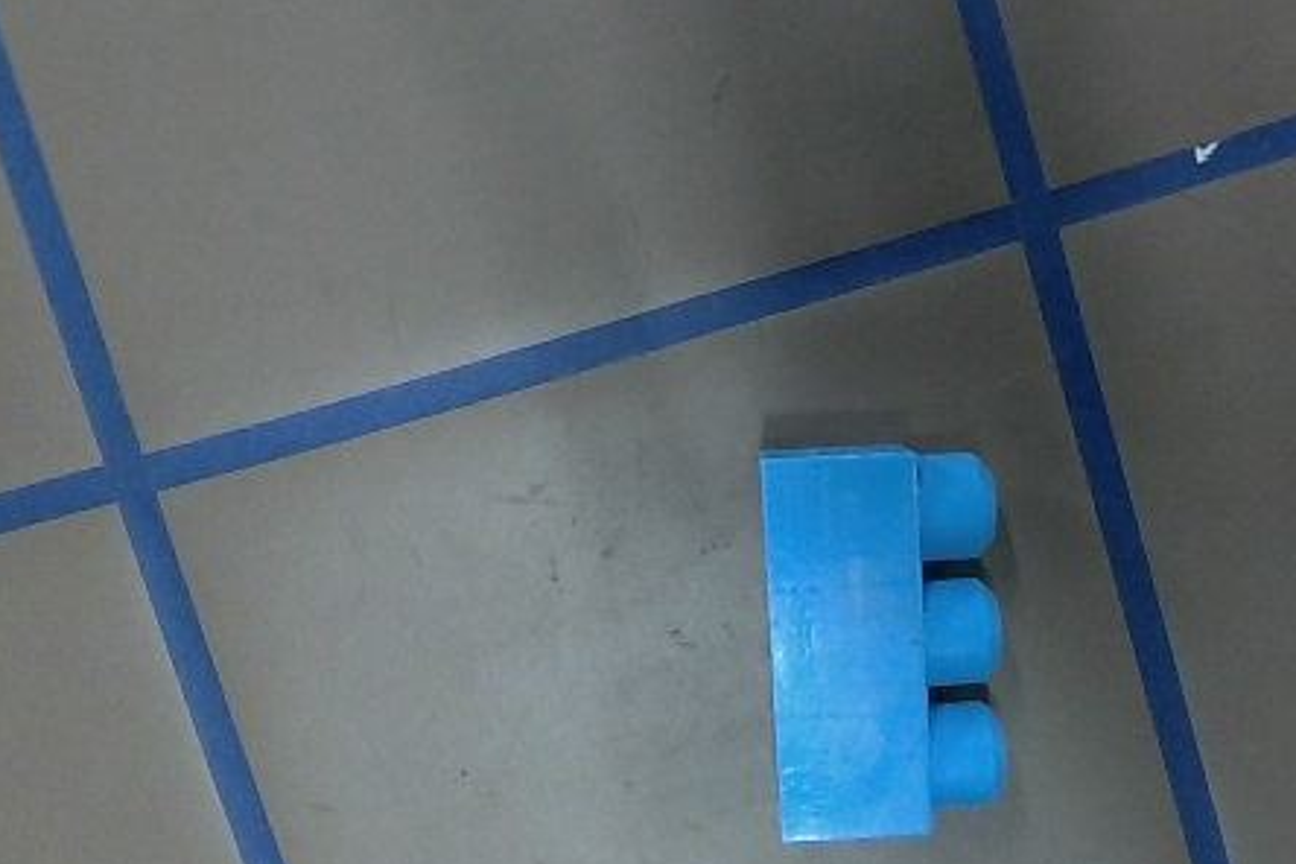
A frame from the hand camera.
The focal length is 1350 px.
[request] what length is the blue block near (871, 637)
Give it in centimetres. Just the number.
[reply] 9.5
